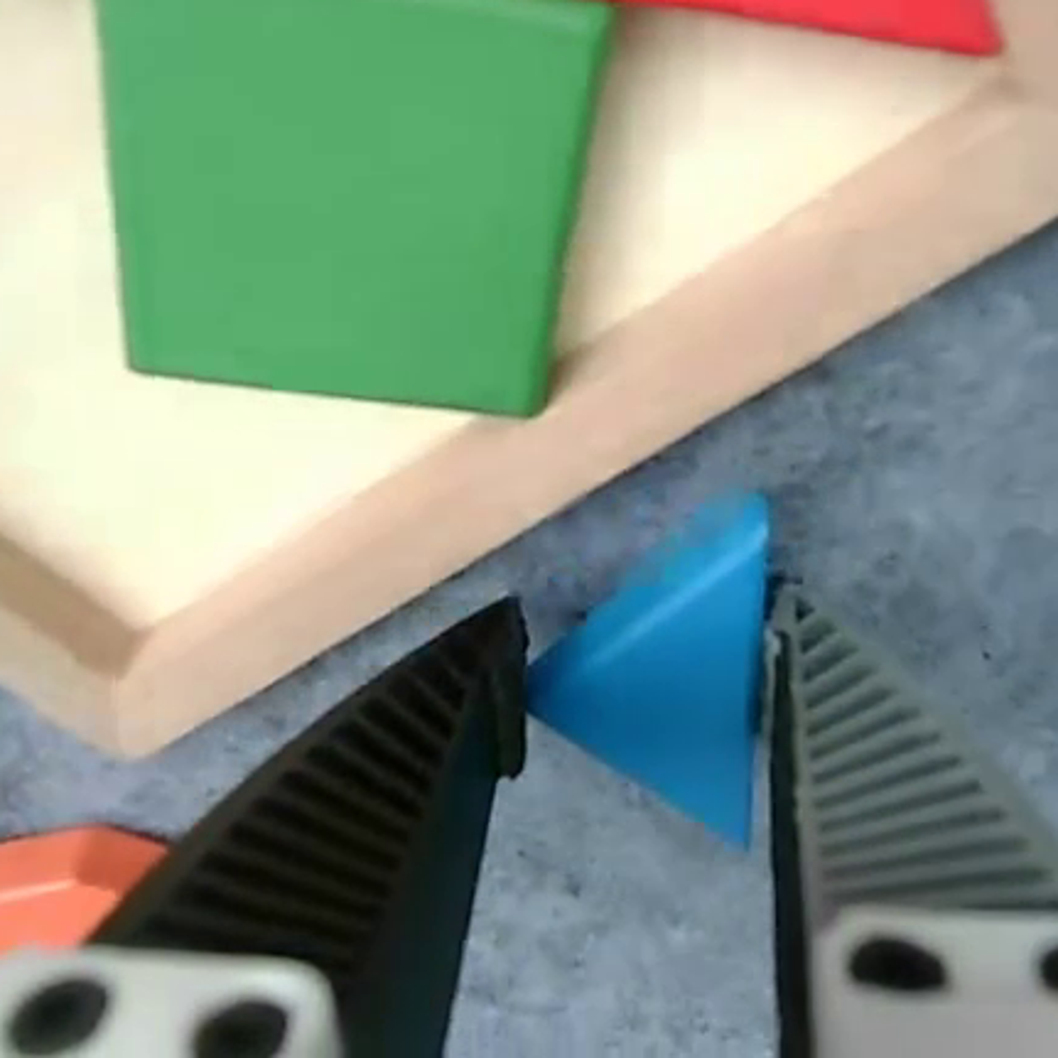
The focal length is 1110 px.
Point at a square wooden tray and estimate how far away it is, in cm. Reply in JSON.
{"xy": [131, 543], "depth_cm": 11.6}
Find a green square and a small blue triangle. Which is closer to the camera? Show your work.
Green square: pixel (349, 138), depth ≈ 8.4 cm
Small blue triangle: pixel (649, 688), depth ≈ 12.0 cm
Comparison: 8.4 < 12.0
Closer: green square
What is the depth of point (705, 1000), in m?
0.170
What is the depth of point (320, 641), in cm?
11.7
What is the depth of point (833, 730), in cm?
9.9
